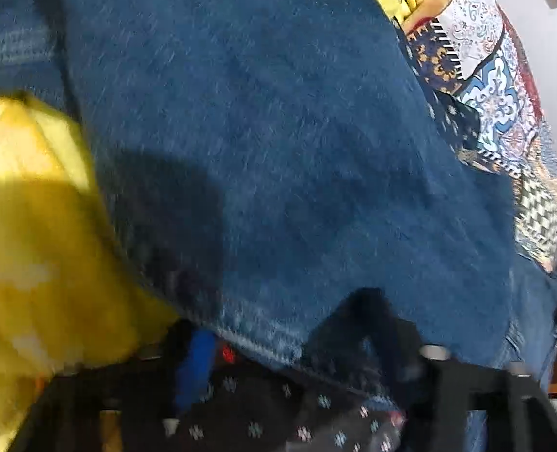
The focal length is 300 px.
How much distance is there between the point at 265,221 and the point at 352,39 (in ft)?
0.26

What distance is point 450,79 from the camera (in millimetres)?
243

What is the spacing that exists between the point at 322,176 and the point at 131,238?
6.2 centimetres

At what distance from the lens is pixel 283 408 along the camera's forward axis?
94mm

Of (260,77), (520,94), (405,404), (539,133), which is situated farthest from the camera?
(539,133)

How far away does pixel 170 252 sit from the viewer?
0.248ft

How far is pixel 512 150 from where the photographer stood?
0.32 metres

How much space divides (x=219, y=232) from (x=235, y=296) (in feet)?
0.06

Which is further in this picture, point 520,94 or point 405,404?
point 520,94

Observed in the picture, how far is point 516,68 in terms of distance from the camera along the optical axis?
10.39 inches

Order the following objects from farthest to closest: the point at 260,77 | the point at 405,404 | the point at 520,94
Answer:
the point at 520,94
the point at 260,77
the point at 405,404

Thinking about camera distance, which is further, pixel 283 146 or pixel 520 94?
pixel 520 94

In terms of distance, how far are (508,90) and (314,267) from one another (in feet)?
1.30

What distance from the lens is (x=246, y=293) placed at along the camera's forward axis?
8.5 centimetres

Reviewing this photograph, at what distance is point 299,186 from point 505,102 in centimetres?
38.7

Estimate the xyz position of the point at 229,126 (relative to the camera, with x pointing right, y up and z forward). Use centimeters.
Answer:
(-1.4, 2.8, 8.0)

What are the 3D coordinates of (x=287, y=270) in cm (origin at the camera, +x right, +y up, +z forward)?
(0.3, -1.4, 9.2)

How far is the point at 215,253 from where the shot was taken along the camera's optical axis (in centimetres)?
8.2

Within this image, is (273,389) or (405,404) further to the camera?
(273,389)

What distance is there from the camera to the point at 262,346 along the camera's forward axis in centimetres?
8.3

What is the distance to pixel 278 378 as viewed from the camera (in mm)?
98

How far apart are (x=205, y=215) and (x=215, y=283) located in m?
0.02

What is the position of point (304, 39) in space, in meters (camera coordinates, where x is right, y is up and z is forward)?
(0.009, 0.066, 0.089)
